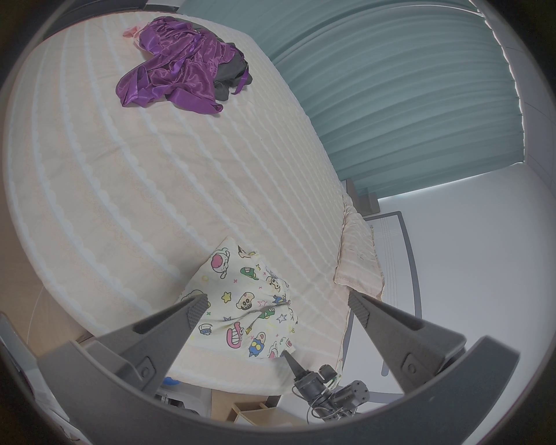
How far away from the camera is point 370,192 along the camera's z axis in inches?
61.51

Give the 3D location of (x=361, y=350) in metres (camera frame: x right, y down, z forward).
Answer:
(0.482, 0.729, 0.622)

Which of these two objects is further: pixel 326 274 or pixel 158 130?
pixel 326 274

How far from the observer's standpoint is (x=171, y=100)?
24.4 centimetres

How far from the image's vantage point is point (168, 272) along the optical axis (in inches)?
8.37

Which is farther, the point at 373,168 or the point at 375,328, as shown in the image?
the point at 373,168

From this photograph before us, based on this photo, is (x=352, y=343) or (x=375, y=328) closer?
(x=375, y=328)

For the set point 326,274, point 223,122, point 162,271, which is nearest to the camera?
point 162,271

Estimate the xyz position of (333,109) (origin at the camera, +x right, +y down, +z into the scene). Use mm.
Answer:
(502, -1003, 1083)

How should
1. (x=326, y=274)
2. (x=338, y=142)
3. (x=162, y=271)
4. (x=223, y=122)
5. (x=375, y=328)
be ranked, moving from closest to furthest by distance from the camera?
(x=375, y=328) < (x=162, y=271) < (x=223, y=122) < (x=326, y=274) < (x=338, y=142)

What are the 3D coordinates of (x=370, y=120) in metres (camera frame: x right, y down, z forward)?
(0.820, -0.899, 1.028)

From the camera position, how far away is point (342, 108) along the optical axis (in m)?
1.049

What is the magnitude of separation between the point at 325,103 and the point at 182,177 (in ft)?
4.586

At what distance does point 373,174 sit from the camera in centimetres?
141.5

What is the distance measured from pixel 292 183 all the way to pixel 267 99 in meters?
0.438

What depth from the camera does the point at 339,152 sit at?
1350 mm

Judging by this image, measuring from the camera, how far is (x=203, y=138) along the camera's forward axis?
0.310 m

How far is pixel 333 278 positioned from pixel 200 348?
667 mm

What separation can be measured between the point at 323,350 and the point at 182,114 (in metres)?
0.966

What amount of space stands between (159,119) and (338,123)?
140.7cm

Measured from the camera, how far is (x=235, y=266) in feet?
0.922

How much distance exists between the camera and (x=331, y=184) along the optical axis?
101.6 cm

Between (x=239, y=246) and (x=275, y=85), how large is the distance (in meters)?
0.969
